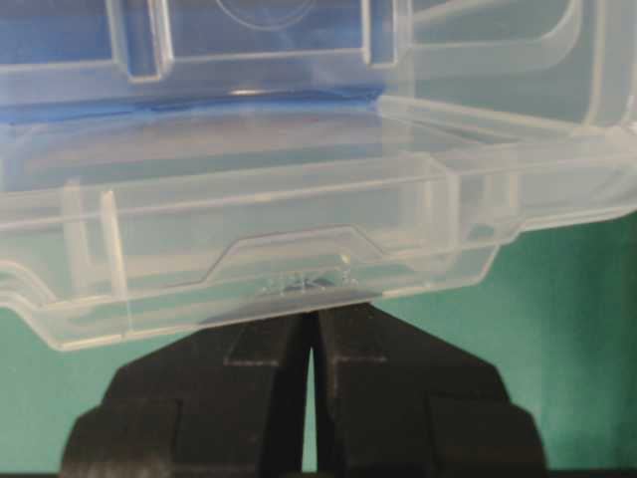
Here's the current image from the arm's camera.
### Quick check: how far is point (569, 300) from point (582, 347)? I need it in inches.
1.0 in.

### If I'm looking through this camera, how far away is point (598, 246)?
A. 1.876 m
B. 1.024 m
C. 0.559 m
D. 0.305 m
D

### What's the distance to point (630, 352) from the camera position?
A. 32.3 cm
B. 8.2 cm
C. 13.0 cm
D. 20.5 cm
A

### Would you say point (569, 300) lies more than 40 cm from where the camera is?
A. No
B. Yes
A

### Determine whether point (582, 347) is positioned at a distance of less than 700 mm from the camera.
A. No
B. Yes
B

